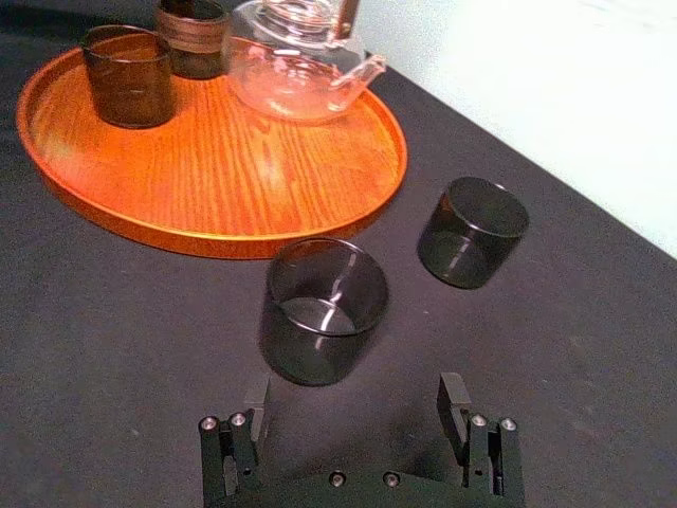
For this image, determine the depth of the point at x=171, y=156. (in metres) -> about 0.340 metres
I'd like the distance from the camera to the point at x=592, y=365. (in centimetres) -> about 29.6 centimetres
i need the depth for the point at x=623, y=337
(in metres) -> about 0.323 metres
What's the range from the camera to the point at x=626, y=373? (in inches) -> about 11.7 inches
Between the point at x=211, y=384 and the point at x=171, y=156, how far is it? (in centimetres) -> about 20.3 centimetres
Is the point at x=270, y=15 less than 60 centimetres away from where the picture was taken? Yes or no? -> yes
